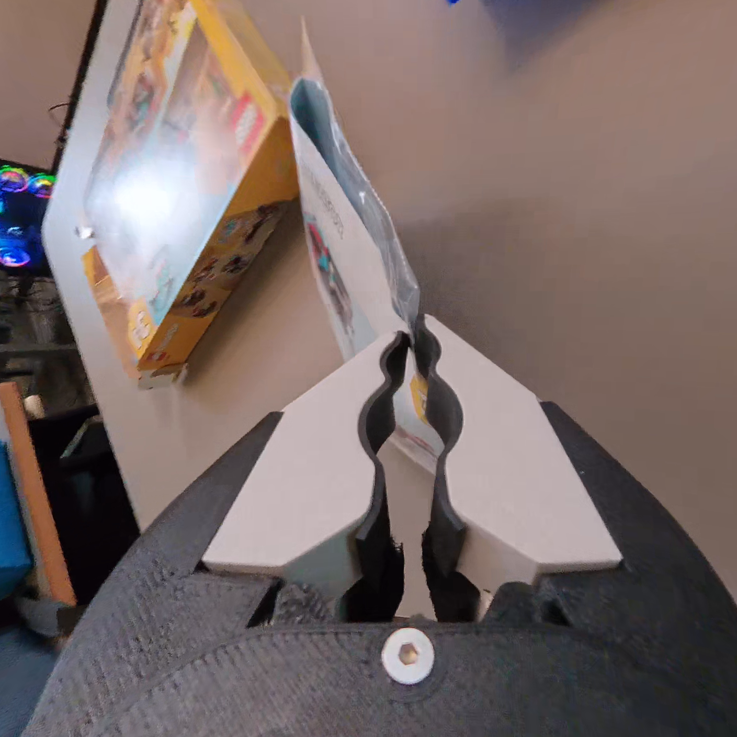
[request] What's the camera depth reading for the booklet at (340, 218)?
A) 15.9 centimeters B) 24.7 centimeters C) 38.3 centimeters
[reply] A) 15.9 centimeters
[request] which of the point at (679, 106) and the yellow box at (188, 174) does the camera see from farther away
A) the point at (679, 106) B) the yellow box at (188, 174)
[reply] B) the yellow box at (188, 174)
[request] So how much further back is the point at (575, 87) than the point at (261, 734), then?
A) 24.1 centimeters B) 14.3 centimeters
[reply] B) 14.3 centimeters
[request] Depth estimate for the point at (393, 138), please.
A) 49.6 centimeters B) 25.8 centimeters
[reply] B) 25.8 centimeters
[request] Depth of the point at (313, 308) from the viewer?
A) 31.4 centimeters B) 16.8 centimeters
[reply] A) 31.4 centimeters
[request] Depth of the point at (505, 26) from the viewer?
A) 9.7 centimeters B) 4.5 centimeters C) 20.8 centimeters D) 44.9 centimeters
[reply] C) 20.8 centimeters
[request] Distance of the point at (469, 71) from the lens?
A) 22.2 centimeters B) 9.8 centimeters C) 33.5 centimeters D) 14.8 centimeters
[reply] A) 22.2 centimeters
